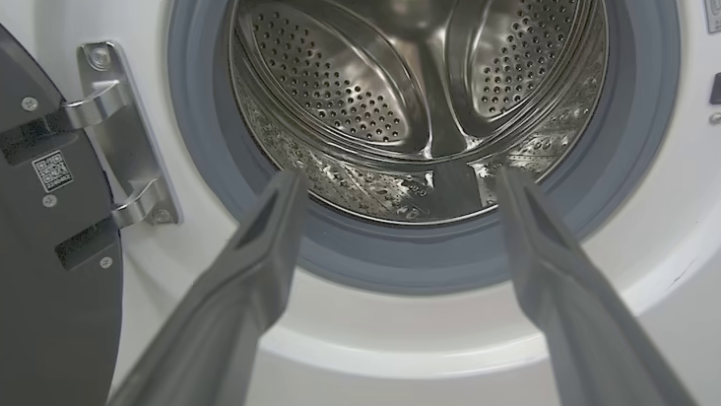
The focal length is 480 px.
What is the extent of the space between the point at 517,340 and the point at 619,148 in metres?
0.199

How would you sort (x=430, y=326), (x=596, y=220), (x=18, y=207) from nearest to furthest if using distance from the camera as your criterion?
(x=18, y=207) < (x=596, y=220) < (x=430, y=326)

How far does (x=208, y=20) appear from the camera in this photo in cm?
30.5

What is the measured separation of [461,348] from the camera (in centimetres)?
44.7

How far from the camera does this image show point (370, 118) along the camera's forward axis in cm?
78.5

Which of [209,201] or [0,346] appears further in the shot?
[209,201]

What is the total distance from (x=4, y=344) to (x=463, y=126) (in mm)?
642

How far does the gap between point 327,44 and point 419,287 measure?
17.59 inches

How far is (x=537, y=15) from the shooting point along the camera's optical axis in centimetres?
68.5

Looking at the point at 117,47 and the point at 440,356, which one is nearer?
the point at 117,47

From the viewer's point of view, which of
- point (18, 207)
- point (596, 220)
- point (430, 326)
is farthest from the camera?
point (430, 326)

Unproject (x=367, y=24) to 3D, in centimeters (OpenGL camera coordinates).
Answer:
(1.1, 26.5, -70.1)

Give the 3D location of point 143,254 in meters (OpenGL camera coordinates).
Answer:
(-0.167, -0.039, -0.401)

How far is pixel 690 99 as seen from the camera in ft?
0.988

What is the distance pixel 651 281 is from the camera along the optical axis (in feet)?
1.249

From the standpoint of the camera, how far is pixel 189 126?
1.140ft

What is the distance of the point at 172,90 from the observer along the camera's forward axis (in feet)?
1.092

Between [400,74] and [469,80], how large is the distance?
0.361 ft

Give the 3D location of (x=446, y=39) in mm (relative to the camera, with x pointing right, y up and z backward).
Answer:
(131, 247, -710)

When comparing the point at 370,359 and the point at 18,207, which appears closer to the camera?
the point at 18,207

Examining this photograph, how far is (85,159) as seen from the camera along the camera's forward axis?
1.022 feet

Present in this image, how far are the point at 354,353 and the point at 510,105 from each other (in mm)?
488

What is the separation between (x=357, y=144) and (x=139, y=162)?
470 mm
